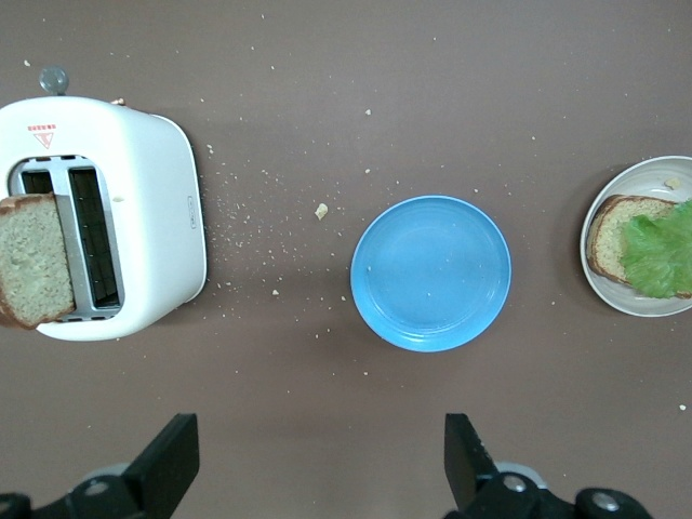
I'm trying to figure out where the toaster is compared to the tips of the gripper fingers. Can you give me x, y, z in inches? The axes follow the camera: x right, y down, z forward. (-7.5, -5.8, 7.7)
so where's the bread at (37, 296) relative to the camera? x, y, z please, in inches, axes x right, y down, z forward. (-10.2, 1.1, 13.6)
